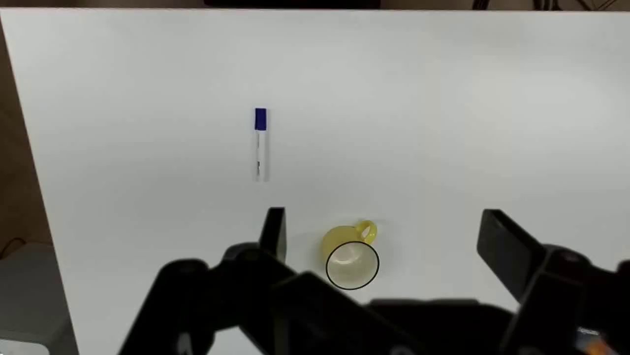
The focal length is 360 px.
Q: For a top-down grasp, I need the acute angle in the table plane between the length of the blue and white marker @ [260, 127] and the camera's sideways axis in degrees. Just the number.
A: 88
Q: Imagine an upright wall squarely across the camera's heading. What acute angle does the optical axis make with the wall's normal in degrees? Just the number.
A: 73
